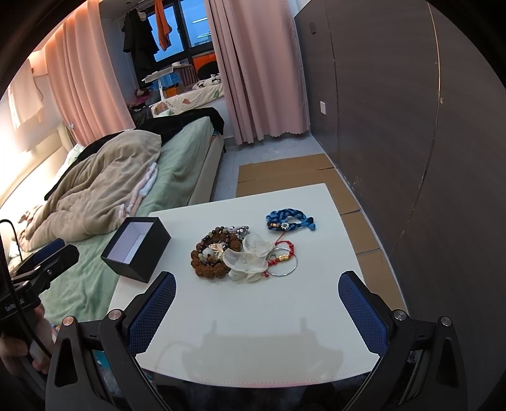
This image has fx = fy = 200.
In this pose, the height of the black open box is 6 cm.
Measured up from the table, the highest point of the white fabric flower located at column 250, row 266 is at 3 cm.
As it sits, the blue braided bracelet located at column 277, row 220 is 2 cm tall.
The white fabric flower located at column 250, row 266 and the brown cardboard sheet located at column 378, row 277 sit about 64 cm from each other.
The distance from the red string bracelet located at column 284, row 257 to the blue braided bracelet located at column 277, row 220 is 7 cm.
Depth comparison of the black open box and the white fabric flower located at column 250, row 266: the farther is the black open box.
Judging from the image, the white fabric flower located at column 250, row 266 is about 6 cm long.
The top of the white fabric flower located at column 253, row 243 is 2 cm above the table.
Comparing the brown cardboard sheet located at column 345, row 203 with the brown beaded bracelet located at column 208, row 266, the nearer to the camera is the brown beaded bracelet.
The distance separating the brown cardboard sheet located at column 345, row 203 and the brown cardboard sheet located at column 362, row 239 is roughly 25 cm.
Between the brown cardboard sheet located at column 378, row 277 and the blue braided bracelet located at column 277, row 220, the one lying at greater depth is the brown cardboard sheet.
